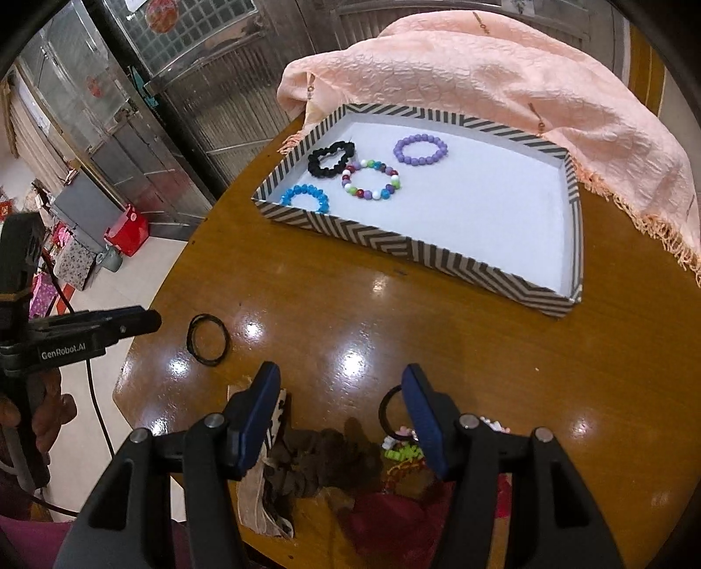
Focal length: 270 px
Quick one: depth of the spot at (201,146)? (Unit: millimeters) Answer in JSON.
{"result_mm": 1017}
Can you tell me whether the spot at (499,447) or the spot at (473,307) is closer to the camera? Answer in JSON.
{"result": "spot at (499,447)"}
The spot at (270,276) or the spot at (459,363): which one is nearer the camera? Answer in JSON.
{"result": "spot at (459,363)"}
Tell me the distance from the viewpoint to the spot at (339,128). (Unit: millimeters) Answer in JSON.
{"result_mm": 341}
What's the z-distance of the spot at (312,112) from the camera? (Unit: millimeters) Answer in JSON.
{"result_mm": 327}
